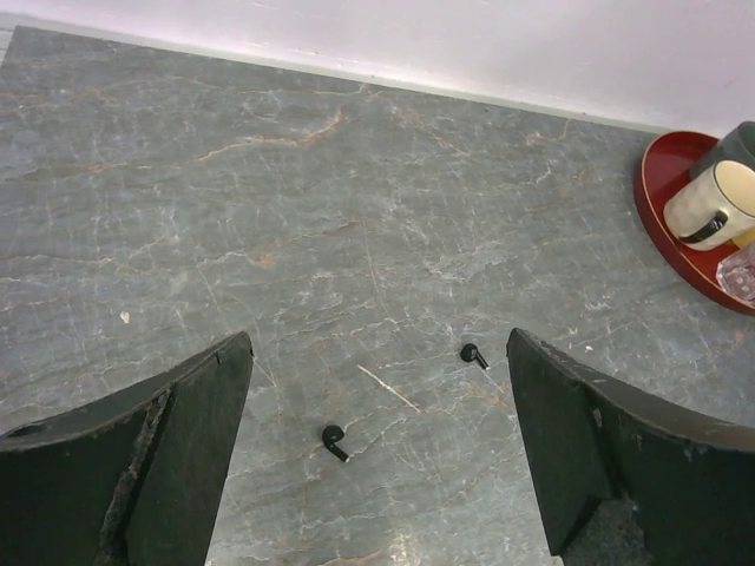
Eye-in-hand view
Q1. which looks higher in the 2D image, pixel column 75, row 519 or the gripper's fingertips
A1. the gripper's fingertips

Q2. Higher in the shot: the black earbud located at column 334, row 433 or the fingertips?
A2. the fingertips

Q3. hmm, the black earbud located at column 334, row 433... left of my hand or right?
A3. left

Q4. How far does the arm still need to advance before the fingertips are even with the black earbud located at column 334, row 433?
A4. ~6.8 centimetres

